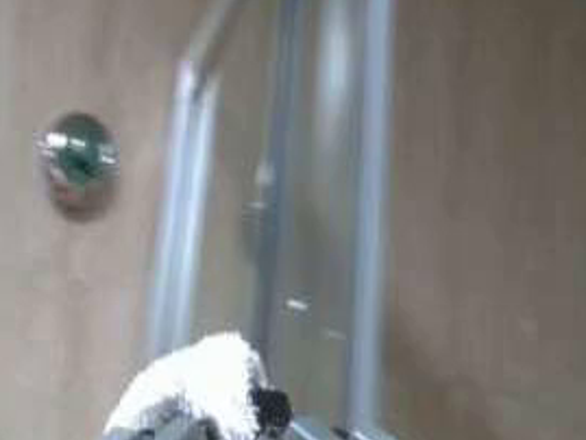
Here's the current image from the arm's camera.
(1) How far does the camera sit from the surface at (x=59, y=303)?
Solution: 81.1 cm
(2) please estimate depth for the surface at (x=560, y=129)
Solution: 109.3 cm
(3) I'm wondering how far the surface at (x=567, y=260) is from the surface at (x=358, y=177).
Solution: 69.4 cm
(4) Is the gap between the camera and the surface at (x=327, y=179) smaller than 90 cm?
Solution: Yes
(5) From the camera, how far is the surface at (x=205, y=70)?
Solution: 84.2 cm
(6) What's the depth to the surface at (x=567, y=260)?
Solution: 106.1 cm
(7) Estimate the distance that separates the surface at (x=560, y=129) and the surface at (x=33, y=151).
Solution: 75.1 cm
